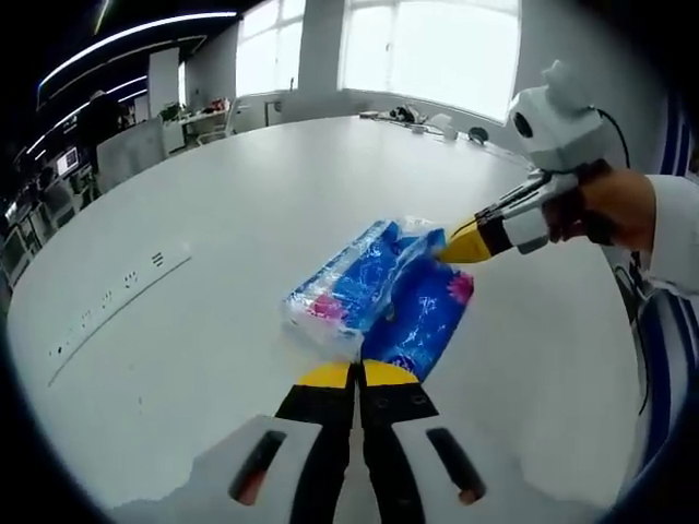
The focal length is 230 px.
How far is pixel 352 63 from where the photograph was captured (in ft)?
5.943

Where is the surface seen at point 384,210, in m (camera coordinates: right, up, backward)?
(0.037, 0.064, -0.294)

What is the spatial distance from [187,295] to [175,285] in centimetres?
2.3

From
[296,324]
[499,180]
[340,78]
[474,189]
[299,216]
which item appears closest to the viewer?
[296,324]

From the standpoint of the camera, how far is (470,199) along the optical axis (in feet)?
1.185

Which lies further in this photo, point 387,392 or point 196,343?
point 196,343

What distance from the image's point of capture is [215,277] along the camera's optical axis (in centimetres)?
18.1

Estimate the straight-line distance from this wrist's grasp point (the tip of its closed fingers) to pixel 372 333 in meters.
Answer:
0.015

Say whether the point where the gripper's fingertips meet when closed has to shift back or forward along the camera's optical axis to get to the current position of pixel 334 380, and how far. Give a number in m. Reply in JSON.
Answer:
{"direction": "back", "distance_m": 0.033}

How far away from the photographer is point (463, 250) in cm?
16.4

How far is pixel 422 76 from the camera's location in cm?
155.2

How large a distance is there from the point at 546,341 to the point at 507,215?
0.135m

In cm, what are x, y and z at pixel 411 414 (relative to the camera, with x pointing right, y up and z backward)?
(1.9, -5.3, -6.5)

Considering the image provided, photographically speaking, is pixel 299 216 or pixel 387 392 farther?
pixel 299 216

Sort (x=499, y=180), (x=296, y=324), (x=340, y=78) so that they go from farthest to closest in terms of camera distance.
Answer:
(x=340, y=78)
(x=499, y=180)
(x=296, y=324)

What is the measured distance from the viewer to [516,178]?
1.866ft

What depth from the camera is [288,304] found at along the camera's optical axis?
0.141 metres

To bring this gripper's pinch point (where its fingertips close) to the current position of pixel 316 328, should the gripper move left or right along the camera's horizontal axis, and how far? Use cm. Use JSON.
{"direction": "left", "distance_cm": 2.2}

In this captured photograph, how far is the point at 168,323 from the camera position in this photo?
13.7 cm

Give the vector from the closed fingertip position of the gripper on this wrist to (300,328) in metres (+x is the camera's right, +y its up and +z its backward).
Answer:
(-0.034, 0.005, -0.019)

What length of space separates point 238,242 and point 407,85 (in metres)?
2.265

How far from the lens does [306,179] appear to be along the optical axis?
1.152 feet

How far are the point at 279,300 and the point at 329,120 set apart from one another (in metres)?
1.008

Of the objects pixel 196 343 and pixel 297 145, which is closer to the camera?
pixel 196 343

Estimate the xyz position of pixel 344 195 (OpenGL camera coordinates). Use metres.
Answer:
(-0.017, 0.089, -0.314)

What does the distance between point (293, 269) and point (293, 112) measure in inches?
122.29

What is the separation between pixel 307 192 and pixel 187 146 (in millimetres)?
5387
